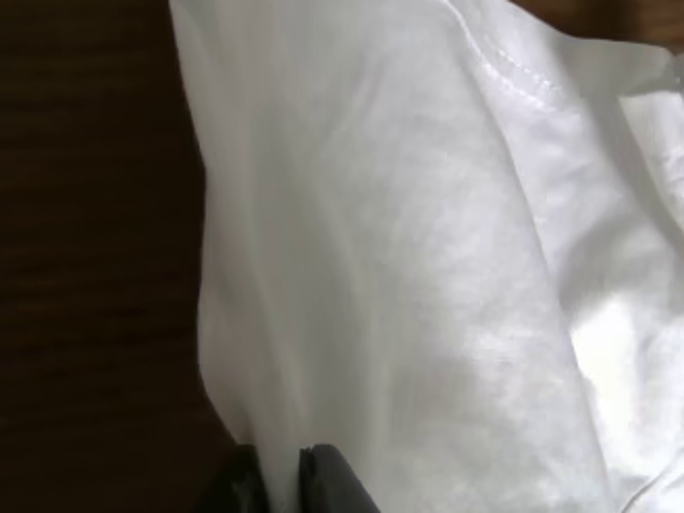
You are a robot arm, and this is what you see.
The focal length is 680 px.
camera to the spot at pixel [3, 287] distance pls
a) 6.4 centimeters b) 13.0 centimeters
b
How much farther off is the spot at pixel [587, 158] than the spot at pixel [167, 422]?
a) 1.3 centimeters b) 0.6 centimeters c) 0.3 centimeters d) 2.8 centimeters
d
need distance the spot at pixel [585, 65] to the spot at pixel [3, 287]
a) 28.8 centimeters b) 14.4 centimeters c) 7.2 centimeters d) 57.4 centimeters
b
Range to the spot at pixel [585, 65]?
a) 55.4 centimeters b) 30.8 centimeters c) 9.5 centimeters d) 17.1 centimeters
d
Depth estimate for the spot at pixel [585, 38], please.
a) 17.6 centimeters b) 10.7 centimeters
a
